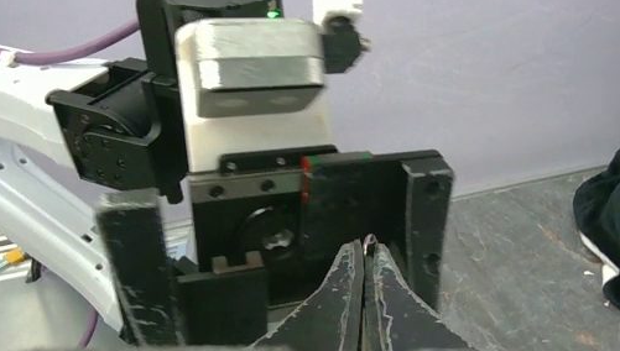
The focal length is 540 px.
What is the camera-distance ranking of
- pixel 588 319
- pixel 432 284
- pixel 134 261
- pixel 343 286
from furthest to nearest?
pixel 588 319, pixel 432 284, pixel 134 261, pixel 343 286

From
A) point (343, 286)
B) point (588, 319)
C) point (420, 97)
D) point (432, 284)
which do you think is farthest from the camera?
point (420, 97)

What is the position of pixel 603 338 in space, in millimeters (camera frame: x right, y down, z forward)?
(288, 160, 490)

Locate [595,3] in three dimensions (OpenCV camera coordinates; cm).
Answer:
(38.0, -23.0, 67.7)

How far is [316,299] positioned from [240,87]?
91 mm

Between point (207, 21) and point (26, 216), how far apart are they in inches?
13.32

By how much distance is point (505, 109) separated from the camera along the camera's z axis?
747 millimetres

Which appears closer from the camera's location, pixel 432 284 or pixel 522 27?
pixel 432 284

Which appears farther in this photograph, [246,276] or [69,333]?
[69,333]

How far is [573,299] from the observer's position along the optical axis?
53.7 centimetres

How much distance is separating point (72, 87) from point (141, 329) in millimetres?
192

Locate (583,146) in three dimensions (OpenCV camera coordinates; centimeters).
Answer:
(42.4, -4.6, 78.8)

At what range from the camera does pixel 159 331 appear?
0.200 metres

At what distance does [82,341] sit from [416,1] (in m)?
0.565

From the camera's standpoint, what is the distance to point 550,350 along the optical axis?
0.493 meters

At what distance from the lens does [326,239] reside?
0.231 metres

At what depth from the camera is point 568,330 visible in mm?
506

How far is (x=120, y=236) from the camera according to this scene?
0.189 metres

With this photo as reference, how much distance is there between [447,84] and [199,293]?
1.890 ft

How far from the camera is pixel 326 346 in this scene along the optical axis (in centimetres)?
7.8

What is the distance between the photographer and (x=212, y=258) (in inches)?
9.23

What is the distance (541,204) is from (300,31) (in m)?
0.595

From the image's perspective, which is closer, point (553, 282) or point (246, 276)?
point (246, 276)
